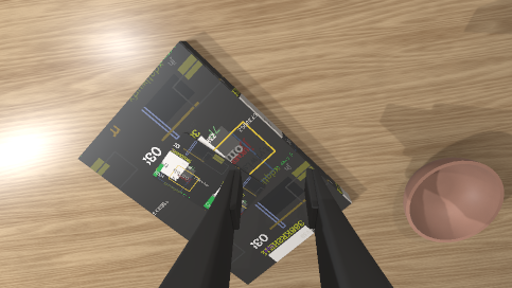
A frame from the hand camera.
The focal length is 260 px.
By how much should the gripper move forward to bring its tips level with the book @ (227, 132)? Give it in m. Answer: 0.094
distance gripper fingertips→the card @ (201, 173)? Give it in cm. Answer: 13.5
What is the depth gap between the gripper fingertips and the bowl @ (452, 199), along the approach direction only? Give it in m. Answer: 0.081
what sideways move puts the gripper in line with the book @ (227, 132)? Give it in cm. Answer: left: 3.7
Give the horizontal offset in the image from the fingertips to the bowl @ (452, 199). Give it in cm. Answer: right: 17.2
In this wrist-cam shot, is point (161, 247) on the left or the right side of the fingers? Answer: left
